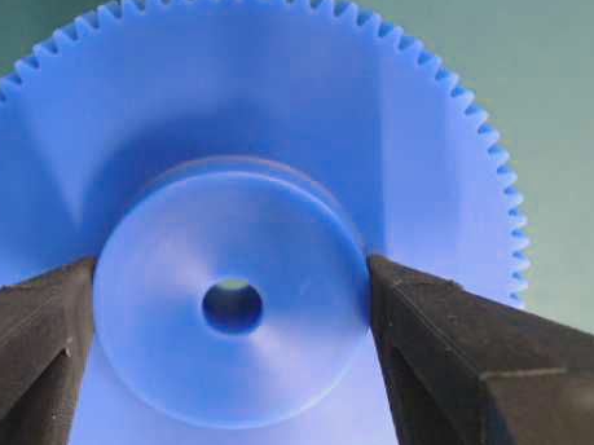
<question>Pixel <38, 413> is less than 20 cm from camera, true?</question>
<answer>Yes</answer>
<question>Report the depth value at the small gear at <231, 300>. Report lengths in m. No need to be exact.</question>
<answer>I'd estimate 0.17 m.</answer>
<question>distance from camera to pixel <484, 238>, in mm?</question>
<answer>Around 170 mm.</answer>
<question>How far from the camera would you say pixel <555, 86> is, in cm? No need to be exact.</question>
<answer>26 cm from the camera.</answer>
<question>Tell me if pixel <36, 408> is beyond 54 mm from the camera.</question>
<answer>Yes</answer>
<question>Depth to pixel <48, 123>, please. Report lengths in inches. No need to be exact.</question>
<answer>Somewhere near 6 in.</answer>
